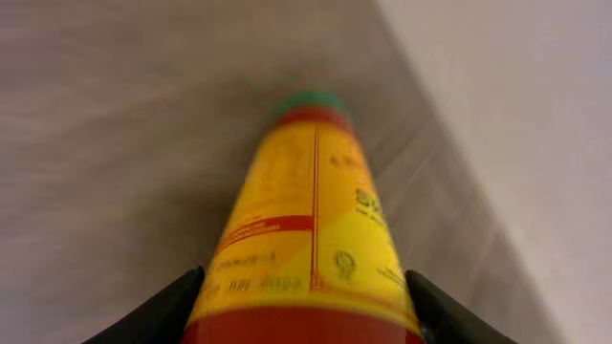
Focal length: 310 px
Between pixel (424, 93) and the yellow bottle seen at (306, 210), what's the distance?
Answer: 22.4 centimeters
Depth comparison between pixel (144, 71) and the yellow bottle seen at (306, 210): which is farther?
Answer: Pixel (144, 71)
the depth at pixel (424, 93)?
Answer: 26.7 centimeters
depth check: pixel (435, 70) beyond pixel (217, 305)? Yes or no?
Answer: Yes
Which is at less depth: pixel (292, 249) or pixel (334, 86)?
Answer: Pixel (292, 249)
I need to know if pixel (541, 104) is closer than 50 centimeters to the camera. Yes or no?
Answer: Yes
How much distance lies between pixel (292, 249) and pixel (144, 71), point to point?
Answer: 10.9 centimeters
